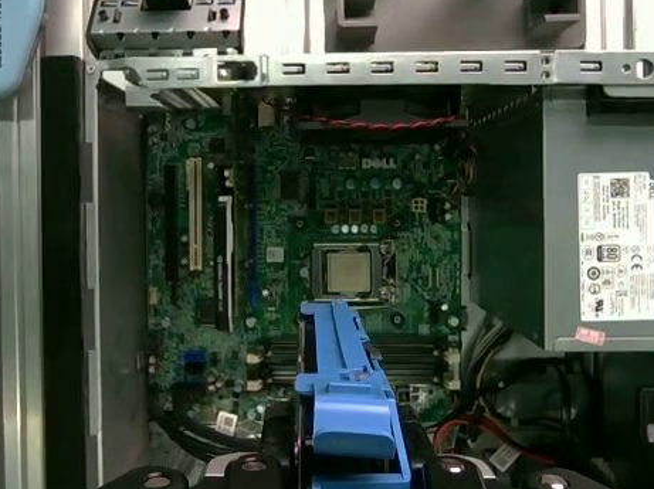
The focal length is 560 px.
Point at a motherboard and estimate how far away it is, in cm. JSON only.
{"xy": [274, 213], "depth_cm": 43.5}
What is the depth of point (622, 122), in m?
0.29
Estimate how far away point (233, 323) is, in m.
0.37
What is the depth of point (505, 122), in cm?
35.2
